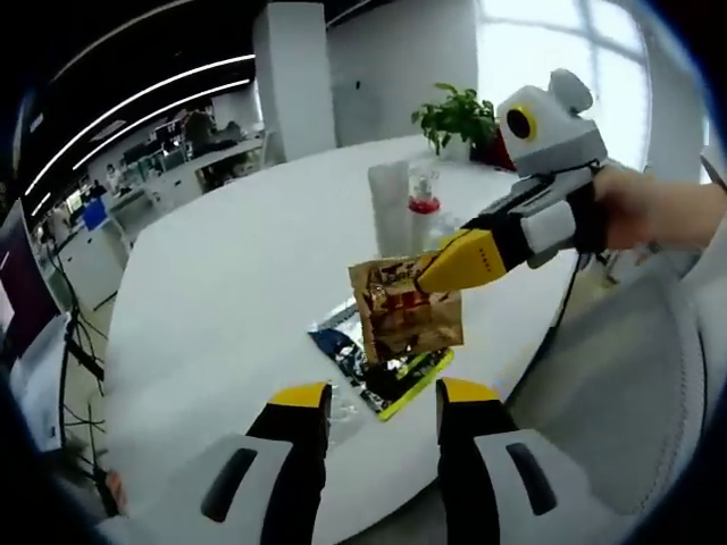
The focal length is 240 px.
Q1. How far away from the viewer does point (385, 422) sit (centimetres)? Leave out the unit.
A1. 21.2

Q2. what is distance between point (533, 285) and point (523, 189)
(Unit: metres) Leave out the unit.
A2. 0.265

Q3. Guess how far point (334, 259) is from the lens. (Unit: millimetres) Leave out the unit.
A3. 424

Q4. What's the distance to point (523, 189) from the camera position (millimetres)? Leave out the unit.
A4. 148

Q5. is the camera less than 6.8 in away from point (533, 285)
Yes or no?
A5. no

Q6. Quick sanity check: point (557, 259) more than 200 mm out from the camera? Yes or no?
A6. yes

